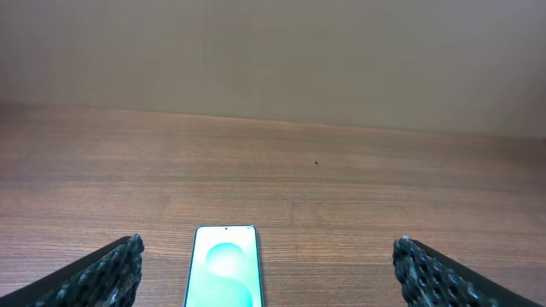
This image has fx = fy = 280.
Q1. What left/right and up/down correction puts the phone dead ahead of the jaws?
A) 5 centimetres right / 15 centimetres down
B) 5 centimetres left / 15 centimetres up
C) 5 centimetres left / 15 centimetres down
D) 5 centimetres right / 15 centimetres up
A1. C)

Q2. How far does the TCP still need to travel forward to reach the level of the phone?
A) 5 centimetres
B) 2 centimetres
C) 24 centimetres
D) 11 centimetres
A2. D)

